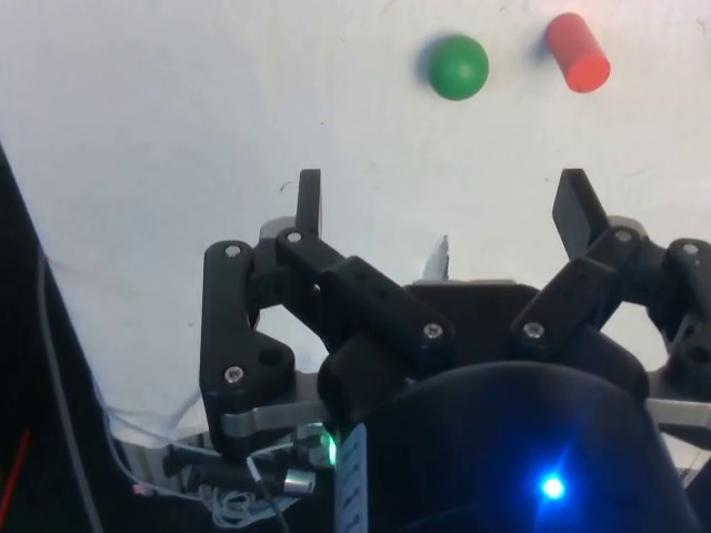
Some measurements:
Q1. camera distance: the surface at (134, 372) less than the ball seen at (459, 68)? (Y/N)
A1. N

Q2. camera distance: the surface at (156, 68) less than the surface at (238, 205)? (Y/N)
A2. Y

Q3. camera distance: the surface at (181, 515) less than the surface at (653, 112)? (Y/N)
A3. N

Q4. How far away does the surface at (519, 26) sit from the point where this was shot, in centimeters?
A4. 48.5 centimetres

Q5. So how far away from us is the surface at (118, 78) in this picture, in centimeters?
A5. 50.9 centimetres

